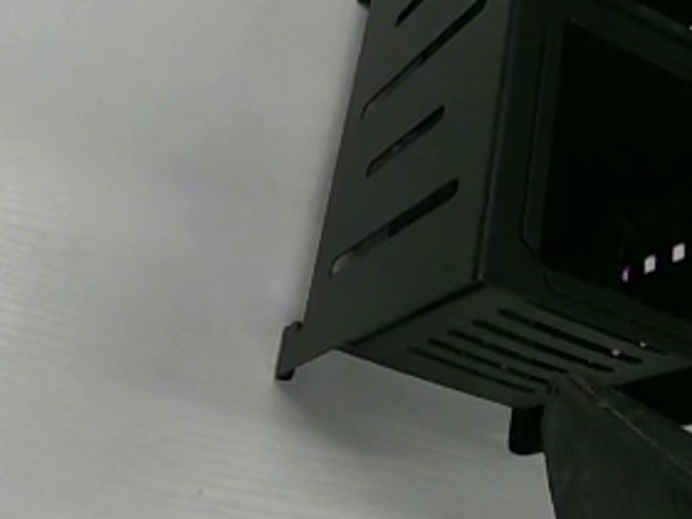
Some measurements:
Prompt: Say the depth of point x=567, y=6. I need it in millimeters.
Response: 272 mm

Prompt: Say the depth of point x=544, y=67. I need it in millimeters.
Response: 261 mm

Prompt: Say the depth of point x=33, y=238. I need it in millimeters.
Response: 318 mm

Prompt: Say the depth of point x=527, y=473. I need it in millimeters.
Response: 376 mm

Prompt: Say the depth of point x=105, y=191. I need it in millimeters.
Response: 334 mm

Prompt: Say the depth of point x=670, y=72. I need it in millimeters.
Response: 284 mm

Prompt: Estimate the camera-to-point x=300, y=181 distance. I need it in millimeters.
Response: 370 mm

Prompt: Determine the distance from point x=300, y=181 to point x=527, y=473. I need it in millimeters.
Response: 142 mm

